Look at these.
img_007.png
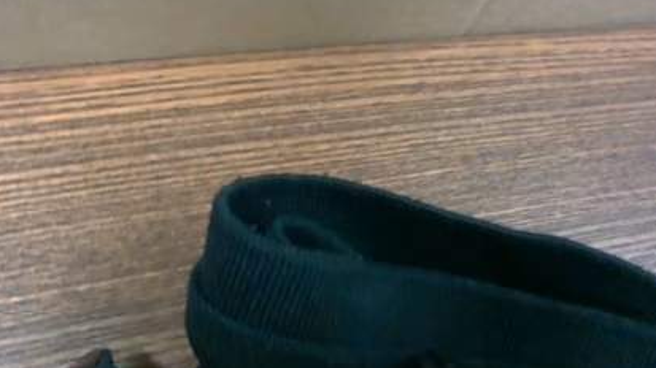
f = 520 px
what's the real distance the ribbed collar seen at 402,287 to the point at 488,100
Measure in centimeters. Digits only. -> 9.2
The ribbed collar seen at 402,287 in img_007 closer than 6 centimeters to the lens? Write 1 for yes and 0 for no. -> 0
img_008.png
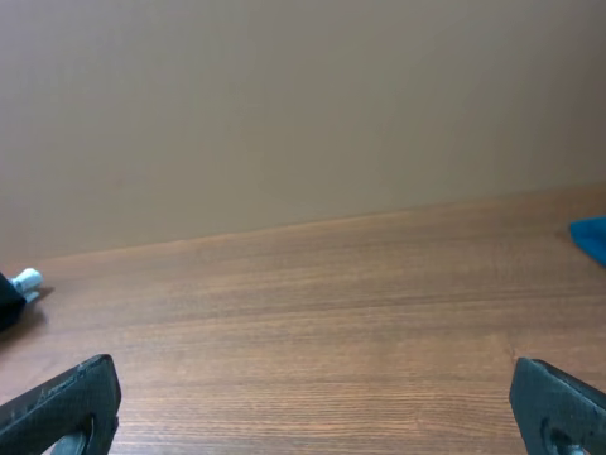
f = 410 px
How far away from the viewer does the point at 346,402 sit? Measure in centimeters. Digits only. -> 31.9
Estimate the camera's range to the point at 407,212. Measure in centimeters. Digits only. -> 59.2
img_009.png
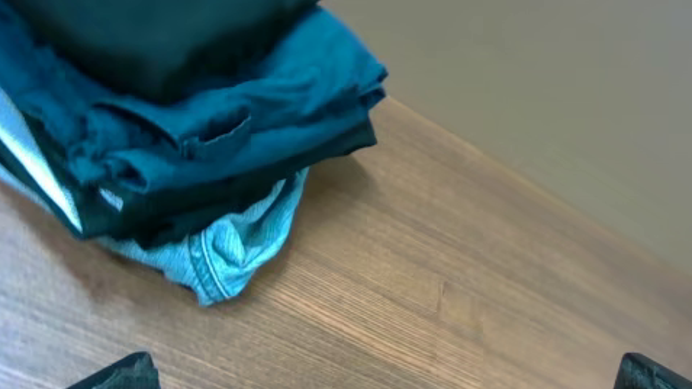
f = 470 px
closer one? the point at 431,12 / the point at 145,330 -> point at 145,330
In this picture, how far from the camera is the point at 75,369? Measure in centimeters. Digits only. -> 21.8
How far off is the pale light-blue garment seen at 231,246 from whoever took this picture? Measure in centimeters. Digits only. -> 26.0
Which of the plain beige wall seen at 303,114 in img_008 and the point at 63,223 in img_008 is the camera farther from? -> point at 63,223 in img_008
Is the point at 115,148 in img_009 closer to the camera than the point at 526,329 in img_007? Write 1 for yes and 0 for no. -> 0
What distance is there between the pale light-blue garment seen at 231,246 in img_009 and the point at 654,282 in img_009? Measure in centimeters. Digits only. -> 55.1
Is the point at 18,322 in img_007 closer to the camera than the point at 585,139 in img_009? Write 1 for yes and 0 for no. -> 1
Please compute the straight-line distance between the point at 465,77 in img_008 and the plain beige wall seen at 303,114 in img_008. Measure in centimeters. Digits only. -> 21.7
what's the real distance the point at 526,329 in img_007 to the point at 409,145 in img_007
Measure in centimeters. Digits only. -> 6.4
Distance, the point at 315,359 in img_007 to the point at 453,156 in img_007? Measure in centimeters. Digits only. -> 8.3
